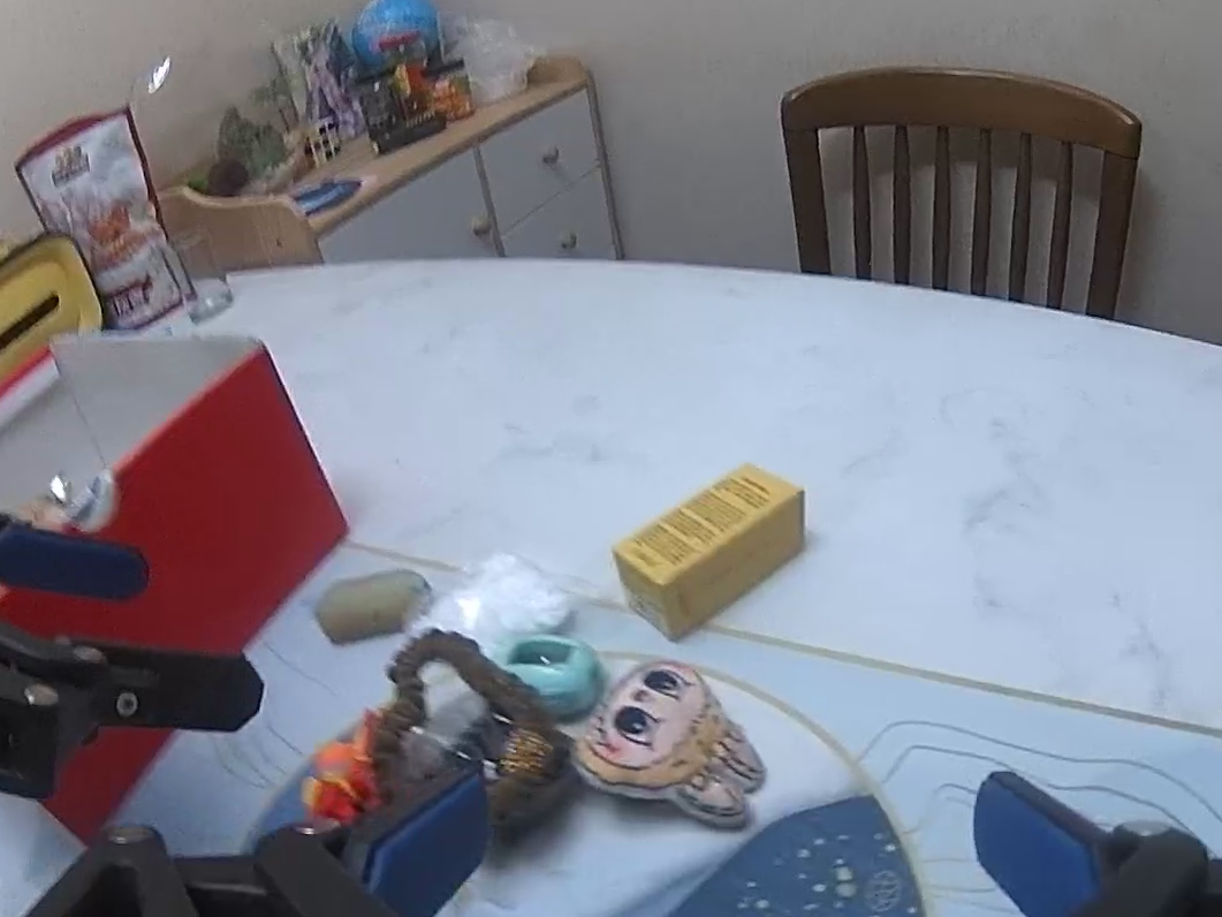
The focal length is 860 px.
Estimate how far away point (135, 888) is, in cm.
7.2
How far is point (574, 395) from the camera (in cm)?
46.3
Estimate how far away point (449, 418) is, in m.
0.46
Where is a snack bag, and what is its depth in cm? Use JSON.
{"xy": [86, 172], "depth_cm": 57.7}
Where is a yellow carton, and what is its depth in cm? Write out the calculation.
Location: (739, 530)
Opposite edges: (630, 602), (803, 493)
Size in pixels = sqrt((803 - 630)^2 + (602 - 493)^2) = 204 px
True size ≈ 7.9 cm
Depth = focal length * true size / size in pixels = 860 * 7.9 / 204 = 33.3 cm
